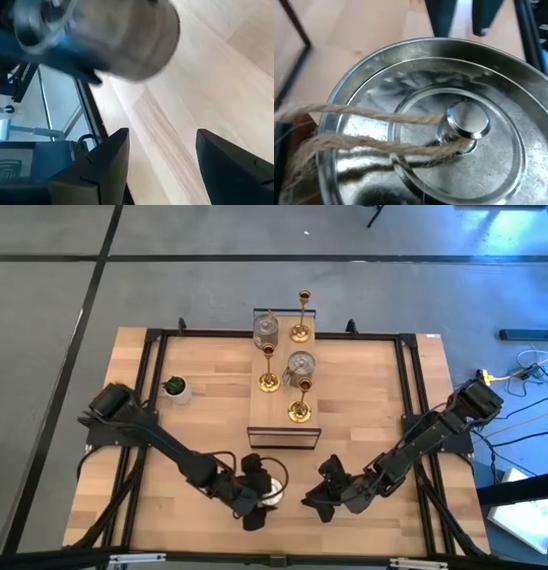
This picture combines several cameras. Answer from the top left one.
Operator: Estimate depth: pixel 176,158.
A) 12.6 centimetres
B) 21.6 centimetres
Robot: B
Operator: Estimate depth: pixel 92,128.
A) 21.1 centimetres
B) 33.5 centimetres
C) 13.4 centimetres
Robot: B
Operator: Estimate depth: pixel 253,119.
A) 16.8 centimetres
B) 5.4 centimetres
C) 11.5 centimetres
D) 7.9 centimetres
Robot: A
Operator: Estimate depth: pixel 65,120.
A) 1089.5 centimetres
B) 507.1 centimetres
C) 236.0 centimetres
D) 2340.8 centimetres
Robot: C
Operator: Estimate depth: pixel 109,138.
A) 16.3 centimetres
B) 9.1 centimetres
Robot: B
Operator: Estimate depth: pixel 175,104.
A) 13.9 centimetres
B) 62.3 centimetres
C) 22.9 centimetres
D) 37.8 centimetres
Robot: C
